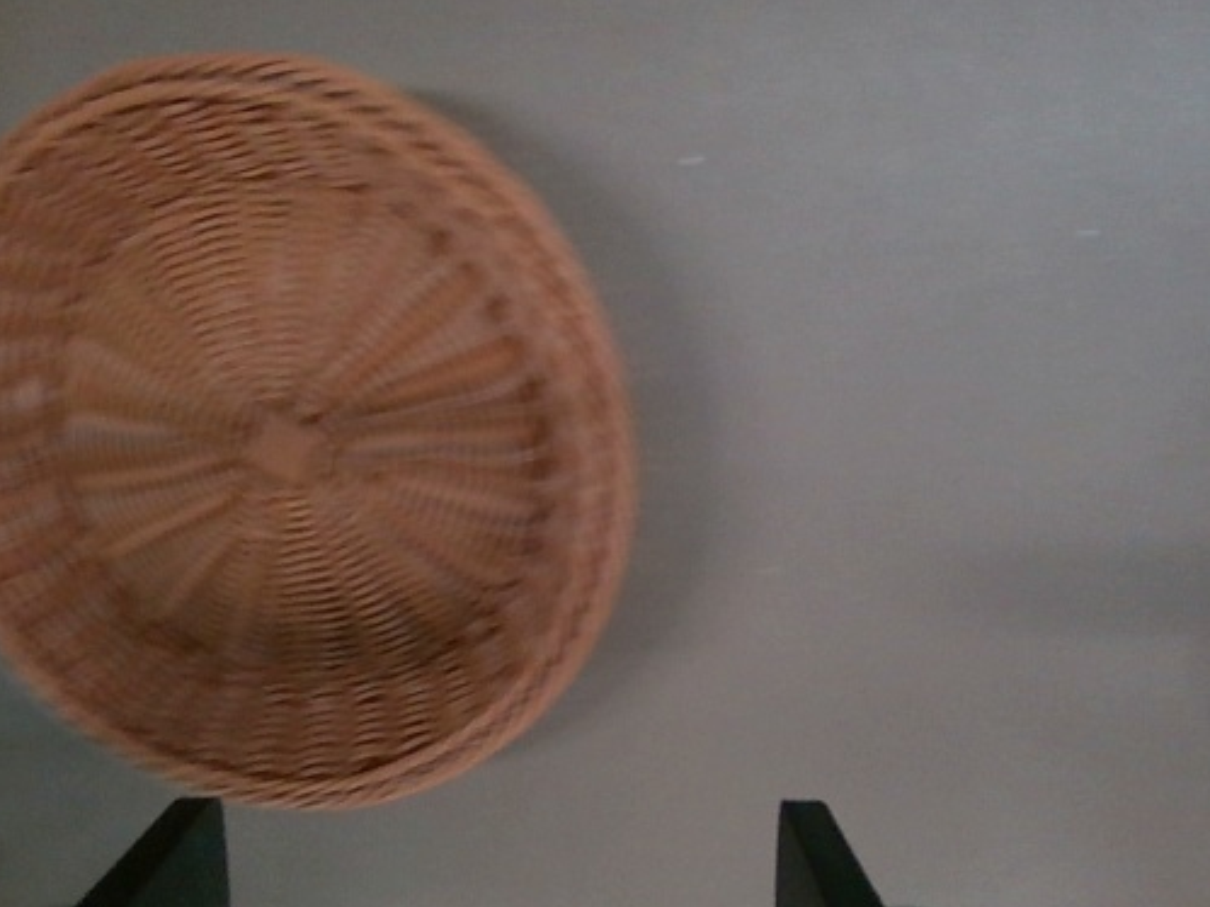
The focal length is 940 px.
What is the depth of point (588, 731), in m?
0.431
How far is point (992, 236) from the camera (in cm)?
35.6
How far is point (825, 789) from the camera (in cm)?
42.6
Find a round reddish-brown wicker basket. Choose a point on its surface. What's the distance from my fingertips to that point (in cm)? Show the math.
Where the fingertips would meet: pixel (509, 813), depth ≈ 16.3 cm
Round reddish-brown wicker basket: pixel (267, 415), depth ≈ 39.2 cm
Forward = object depth − fingertip depth = 39.2 − 16.3 = 22.9 cm
Right of the fingertips ≈ -11.8 cm
Down from the fingertips ≈ -9.3 cm
Total distance = √(forward² + right² + down²) = √(22.9² + (-11.8)² + (-9.3)²) = 27.4 cm
